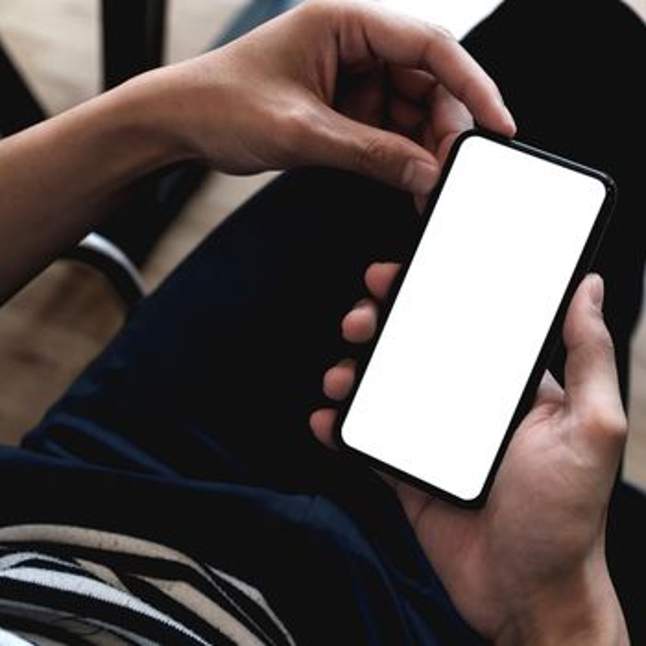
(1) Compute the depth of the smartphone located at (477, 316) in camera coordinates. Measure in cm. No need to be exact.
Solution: 46 centimetres
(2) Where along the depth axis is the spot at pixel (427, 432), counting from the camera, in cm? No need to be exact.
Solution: 46 centimetres
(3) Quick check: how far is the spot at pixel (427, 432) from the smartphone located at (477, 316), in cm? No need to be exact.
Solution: 5 centimetres
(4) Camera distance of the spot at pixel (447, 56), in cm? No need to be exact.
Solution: 45 centimetres
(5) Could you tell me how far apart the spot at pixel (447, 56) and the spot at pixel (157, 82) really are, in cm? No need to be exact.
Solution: 12 centimetres
